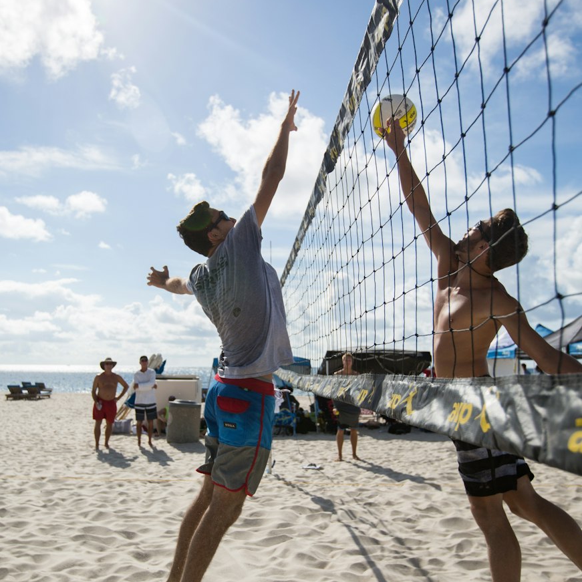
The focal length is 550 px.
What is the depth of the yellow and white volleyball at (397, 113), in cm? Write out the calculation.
Edges: (371, 116), (417, 116)
Actual span ≈ 23.1 cm
Apparent span = 417 - 371 = 46 px
Depth = focal length · actual span / apparent span = 550 · 23.1 / 46 = 276.2 cm
